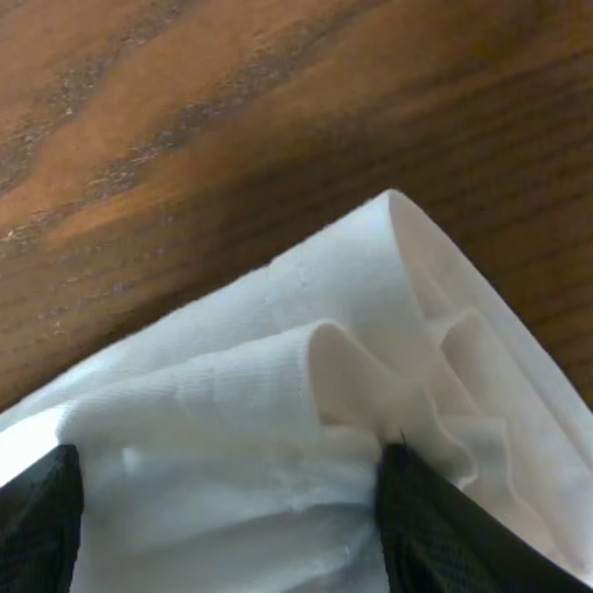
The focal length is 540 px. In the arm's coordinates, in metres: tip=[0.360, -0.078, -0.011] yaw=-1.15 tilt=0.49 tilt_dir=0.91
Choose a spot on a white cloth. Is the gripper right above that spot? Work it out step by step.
White cloth: pixel (358, 348)
Where the gripper would land: (232, 490)
Gap right in the picture ≈ 0.022 m
Gap up in the picture ≈ 0.025 m
Picture right, in the arm's axes = (cos(yaw), sin(yaw)) = (cos(-1.15), sin(-1.15)) = (0.408, -0.913)
Picture up, in the arm's axes = (-sin(yaw), cos(yaw)) = (0.913, 0.408)
Move = gap right × picture right + gap up × picture up = 0.022 × (0.408, -0.913) + 0.025 × (0.913, 0.408) = (0.032, -0.010) m
Target = tip + move = (0.360, -0.078) + (0.032, -0.010) = (0.392, -0.088) m
Length of the move = √(0.032² + (-0.010)²) = 0.034 m
Lined up (within 0.02 m)? 0.034 ≥ 0.02, so no
